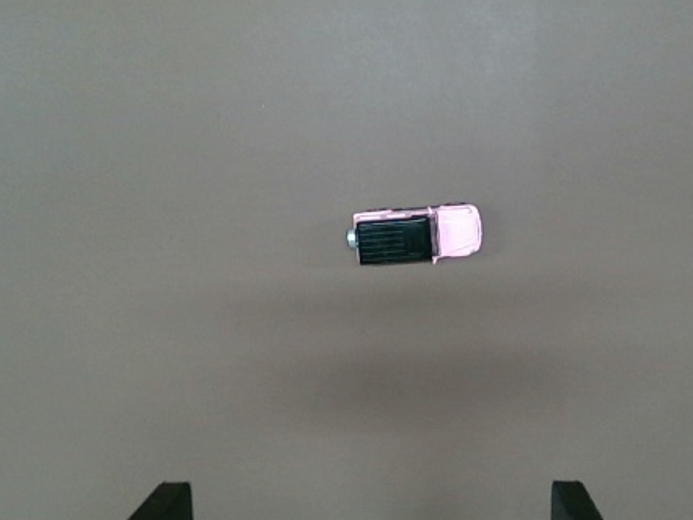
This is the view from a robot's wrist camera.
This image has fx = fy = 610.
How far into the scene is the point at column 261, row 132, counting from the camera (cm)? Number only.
62.8
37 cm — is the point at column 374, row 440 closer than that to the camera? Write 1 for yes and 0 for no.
0
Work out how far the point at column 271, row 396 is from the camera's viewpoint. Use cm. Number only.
68.2
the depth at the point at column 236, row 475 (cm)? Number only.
70.6
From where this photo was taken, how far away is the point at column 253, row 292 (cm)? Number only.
66.2
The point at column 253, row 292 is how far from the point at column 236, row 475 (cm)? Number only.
21.6
